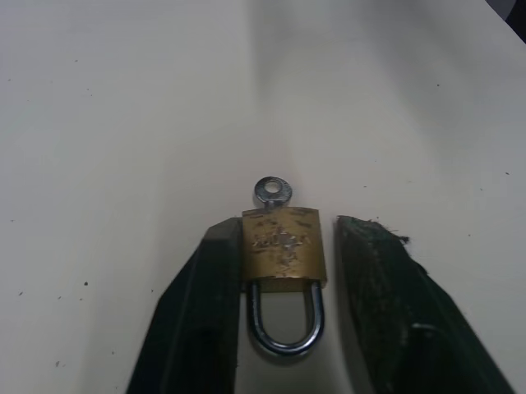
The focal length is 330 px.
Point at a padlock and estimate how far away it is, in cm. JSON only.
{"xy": [283, 260], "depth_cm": 8.5}
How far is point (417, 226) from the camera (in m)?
0.098
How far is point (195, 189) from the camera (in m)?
0.112
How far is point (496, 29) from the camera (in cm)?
15.7
